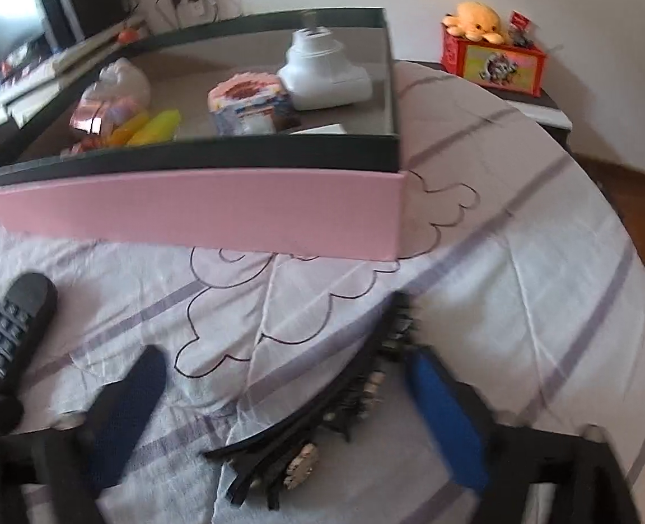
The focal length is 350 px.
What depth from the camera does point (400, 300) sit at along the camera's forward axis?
130mm

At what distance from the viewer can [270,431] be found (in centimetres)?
10.1

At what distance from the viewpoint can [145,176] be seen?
12.6 cm

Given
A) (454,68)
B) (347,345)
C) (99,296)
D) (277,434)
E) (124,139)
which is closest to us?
(277,434)

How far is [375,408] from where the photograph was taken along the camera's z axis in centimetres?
10.6

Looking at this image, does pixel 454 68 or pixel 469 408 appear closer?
pixel 469 408

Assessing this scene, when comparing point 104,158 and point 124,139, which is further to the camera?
point 124,139

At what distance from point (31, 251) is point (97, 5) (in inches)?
46.16

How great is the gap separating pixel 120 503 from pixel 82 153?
148 mm

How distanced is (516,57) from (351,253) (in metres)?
1.099

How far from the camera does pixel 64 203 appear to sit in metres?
0.147

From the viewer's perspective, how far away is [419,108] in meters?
0.222

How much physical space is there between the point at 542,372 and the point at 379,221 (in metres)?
0.086

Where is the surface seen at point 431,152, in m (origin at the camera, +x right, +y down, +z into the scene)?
(0.065, -0.063, 0.188)

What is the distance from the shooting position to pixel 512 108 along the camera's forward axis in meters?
0.222

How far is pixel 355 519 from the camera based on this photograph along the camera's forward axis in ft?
0.274

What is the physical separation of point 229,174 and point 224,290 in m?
0.049

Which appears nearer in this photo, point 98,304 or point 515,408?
point 515,408

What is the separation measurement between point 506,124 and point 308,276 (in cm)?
18.4

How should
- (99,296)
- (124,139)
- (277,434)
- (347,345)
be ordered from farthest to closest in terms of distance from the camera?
(124,139) → (99,296) → (347,345) → (277,434)

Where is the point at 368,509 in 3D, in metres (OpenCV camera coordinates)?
(0.016, 0.075, 0.085)

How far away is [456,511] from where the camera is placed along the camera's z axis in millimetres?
81

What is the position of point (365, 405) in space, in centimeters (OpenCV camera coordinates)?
(1.5, 4.6, 10.5)
